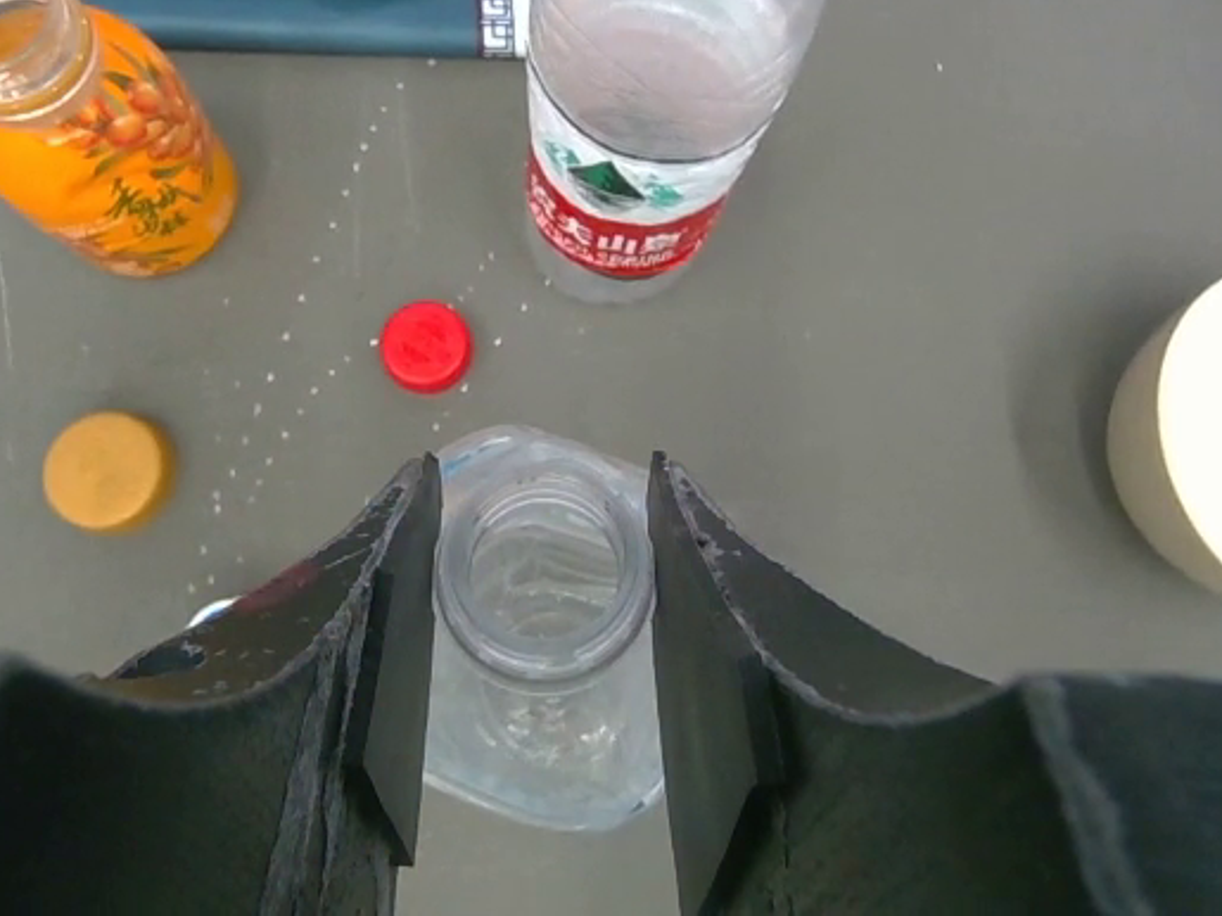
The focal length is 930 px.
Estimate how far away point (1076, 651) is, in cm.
32.2
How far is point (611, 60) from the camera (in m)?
0.196
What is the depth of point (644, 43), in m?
0.190
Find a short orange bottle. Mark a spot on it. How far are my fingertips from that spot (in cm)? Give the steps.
Where the fingertips would meet: pixel (550, 480), depth ≈ 14.9 cm
Short orange bottle: pixel (77, 119), depth ≈ 24.9 cm
Ahead = object depth - fingertip depth = 24.9 - 14.9 = 10.0 cm
Right of the fingertips ≈ -13.0 cm
Down from the fingertips ≈ -8.3 cm
Straight-line distance = √(ahead² + right² + down²) = √(10.0² + (-13.0)² + (-8.3)²) = 18.4 cm
